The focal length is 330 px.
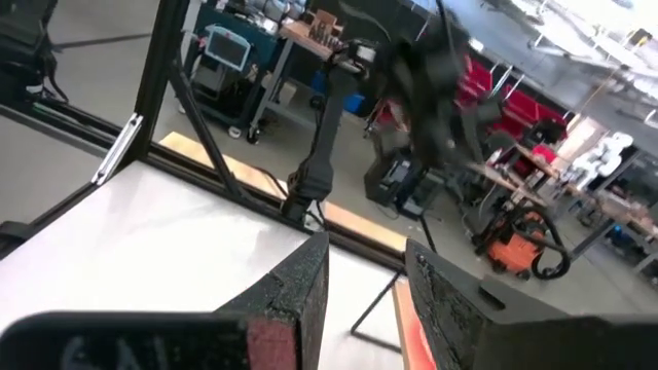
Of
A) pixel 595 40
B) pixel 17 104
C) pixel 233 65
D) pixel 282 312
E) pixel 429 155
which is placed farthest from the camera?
pixel 595 40

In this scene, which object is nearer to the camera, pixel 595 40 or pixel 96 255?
pixel 96 255

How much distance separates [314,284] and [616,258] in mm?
7066

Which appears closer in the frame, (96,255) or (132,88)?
(96,255)

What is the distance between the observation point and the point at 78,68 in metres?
2.480

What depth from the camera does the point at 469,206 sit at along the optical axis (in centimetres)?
366.9

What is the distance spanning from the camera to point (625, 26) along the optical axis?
12.290 feet

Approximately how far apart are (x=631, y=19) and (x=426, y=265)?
525.6 cm

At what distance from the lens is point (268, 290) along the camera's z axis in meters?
0.067

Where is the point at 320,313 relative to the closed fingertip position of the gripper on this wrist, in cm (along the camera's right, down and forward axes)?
(-1.3, 1.5, -2.3)

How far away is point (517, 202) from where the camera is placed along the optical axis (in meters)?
3.288

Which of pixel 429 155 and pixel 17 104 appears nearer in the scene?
pixel 429 155

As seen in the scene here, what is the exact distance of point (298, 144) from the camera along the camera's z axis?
3296mm

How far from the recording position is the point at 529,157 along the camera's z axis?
350.5cm

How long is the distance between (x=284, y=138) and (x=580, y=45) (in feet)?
12.571

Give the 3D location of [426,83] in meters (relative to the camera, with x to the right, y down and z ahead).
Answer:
(0.127, -0.137, 0.441)

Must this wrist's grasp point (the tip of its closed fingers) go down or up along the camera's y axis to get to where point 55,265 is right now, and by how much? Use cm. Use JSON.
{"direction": "down", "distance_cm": 8.7}

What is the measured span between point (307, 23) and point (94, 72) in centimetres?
181.8

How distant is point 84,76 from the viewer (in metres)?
2.429

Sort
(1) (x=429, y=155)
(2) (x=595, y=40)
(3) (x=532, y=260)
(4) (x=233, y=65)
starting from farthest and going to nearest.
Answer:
1. (2) (x=595, y=40)
2. (3) (x=532, y=260)
3. (4) (x=233, y=65)
4. (1) (x=429, y=155)

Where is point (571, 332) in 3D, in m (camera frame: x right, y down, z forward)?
(0.029, 0.018, 0.040)

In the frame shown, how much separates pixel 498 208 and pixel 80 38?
13.827 feet

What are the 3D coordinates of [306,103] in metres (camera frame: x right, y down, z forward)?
(-0.231, -0.814, 3.250)

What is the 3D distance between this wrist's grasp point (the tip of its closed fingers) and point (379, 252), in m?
0.739

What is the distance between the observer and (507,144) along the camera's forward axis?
345.1 centimetres

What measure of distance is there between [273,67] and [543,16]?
3.494 meters

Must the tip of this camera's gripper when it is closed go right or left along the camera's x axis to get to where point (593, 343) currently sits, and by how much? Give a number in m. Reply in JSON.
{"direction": "right", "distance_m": 0.019}
